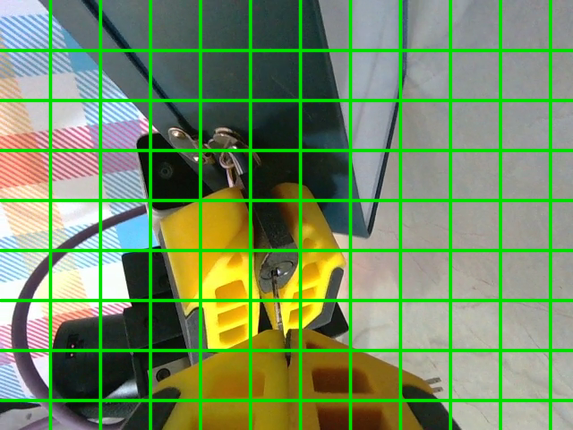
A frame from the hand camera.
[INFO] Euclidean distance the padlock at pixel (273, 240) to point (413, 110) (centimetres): 17.5
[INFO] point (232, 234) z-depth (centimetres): 10.3
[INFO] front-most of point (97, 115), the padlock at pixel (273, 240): padlock at pixel (273, 240)
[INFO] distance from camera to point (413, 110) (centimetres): 22.9
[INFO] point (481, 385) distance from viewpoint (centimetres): 20.8
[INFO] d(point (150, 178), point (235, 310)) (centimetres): 9.3
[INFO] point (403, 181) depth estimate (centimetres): 25.7
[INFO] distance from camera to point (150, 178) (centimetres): 17.7
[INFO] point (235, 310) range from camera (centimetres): 11.8
